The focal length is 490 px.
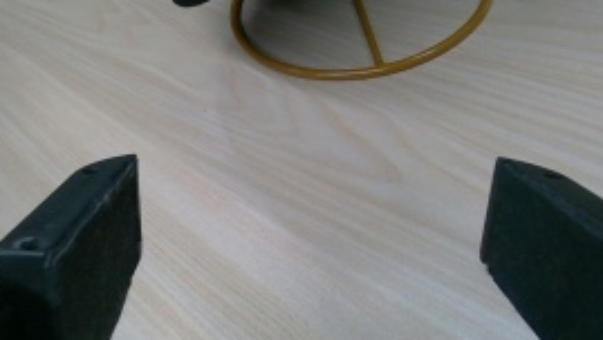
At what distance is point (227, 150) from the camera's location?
24.4 cm

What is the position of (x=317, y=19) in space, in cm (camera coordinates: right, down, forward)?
(0.9, -9.2, 29.3)

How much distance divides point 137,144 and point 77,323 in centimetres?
19.9

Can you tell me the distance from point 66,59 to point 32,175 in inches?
3.95

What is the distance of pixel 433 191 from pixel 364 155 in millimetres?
35

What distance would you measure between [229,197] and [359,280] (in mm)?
72

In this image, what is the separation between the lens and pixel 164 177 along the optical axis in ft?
0.792

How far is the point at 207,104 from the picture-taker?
267 mm

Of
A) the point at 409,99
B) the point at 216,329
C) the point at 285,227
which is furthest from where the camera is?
the point at 409,99

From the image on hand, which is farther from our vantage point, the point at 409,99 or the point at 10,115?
the point at 10,115

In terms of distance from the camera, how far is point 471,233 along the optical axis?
7.74 inches

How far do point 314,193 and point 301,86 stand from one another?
7.0cm

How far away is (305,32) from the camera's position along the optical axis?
0.944 ft

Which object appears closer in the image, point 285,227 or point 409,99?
point 285,227

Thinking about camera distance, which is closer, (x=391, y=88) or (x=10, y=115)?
(x=391, y=88)

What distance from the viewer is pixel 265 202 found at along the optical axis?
222 millimetres

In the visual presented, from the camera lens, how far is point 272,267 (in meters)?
0.203

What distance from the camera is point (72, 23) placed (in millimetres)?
344

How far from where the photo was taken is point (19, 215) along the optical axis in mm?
243

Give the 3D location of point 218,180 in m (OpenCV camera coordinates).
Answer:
(-0.040, 0.005, 0.234)

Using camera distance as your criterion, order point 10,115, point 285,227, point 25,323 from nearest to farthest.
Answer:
point 25,323, point 285,227, point 10,115

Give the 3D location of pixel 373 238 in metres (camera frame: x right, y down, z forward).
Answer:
(0.029, 0.028, 0.203)

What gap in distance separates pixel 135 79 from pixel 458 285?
0.706 feet
